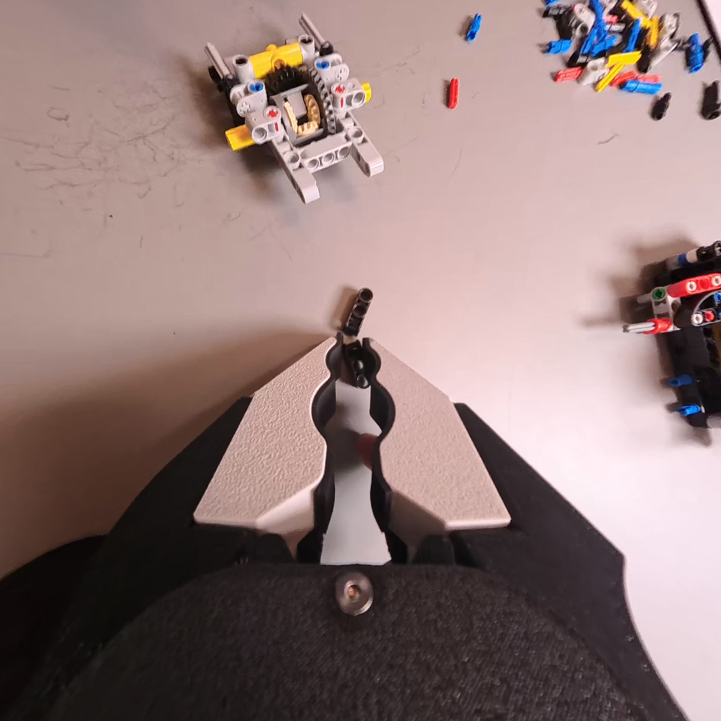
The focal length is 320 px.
| the spot at pixel [134, 355] depth value | 14.3 cm |
| the spot at pixel [328, 143] depth value | 14.7 cm |
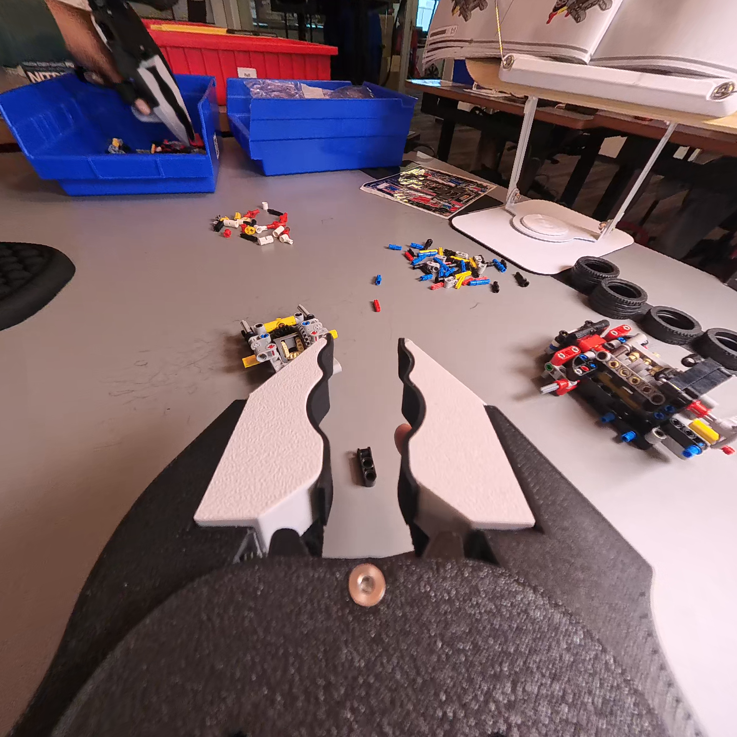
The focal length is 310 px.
| the spot at pixel [30, 575] depth value | 14.3 cm |
| the spot at pixel [539, 49] depth value | 31.2 cm |
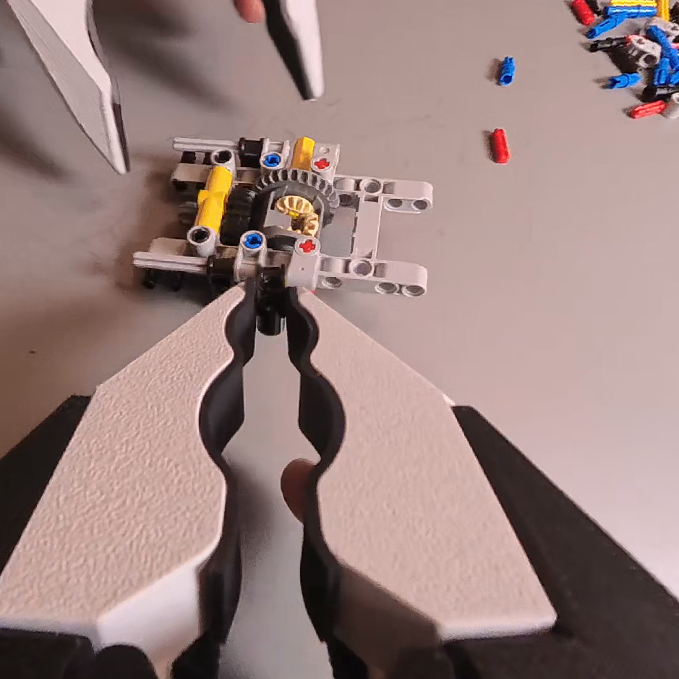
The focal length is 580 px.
| the spot at pixel [290, 516] depth value | 16.0 cm |
| the spot at pixel [528, 50] depth value | 27.4 cm |
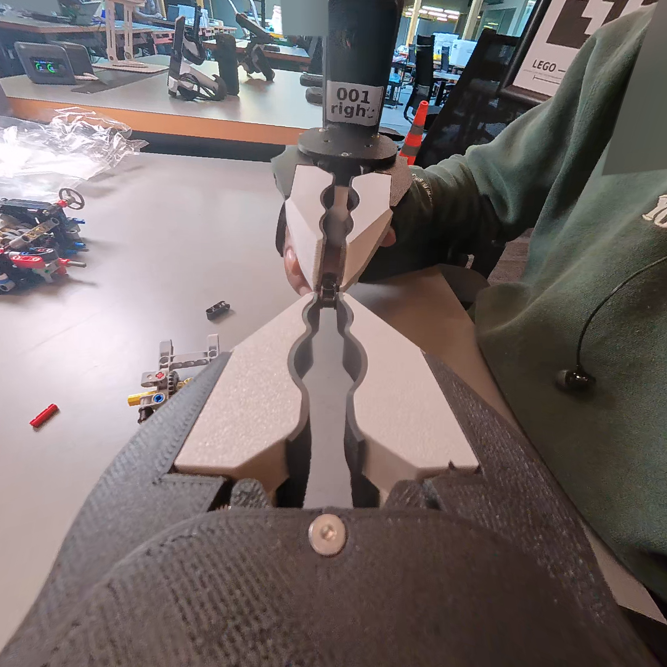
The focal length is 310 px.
| the spot at pixel [609, 609] depth value | 4.7 cm |
| the spot at pixel [608, 78] depth value | 23.1 cm |
